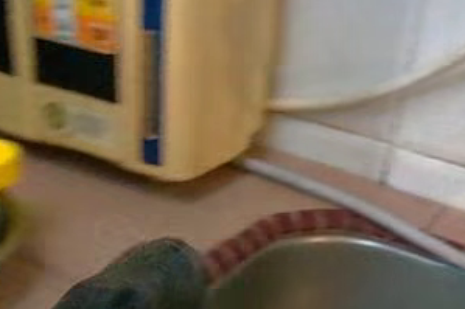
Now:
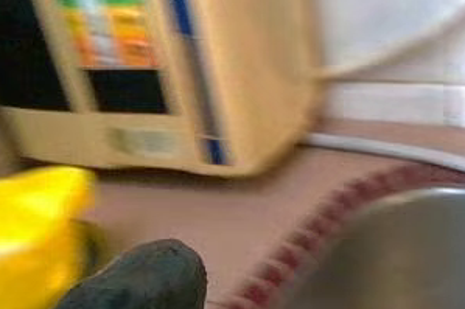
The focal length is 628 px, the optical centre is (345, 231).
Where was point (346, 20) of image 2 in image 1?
[306, 61]
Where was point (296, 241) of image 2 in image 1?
[214, 259]
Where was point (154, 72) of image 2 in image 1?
[111, 59]
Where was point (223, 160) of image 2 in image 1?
[156, 162]
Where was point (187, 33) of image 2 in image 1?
[155, 30]
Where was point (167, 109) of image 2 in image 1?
[113, 98]
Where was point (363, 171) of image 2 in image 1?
[292, 206]
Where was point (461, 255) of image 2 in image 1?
[366, 307]
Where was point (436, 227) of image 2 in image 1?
[349, 275]
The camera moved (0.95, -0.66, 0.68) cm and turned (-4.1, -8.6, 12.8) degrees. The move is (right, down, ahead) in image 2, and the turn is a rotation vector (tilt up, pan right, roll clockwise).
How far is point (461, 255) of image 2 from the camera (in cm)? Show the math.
Same point in image 1: (366, 307)
Lens distortion: small
Corrected for the turn = (366, 307) rotated by (4.1, 8.6, -12.8) degrees = (472, 246)
Disparity in x = 472 - 461 = 11 px
Pixels from centre = 472 - 345 = 127 px
Depth = (focal length * move right - pixels from centre * move ahead) / disparity = (628 * 0.95 - 127 * 0.68) / 11 = (596.6 - 86.36) / 11 = 510.24 / 11 = 46.4 cm
